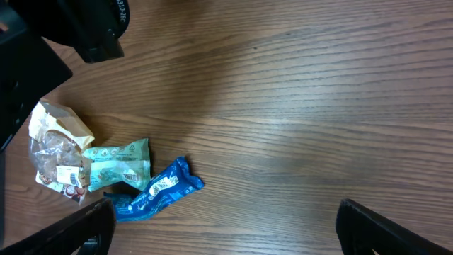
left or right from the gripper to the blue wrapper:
left
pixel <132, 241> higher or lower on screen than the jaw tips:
lower
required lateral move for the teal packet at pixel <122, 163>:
left
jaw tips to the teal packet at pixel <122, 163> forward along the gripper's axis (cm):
23
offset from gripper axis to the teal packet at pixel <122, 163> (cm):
16 left, 13 down
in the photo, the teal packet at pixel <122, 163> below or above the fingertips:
above
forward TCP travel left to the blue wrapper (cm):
20
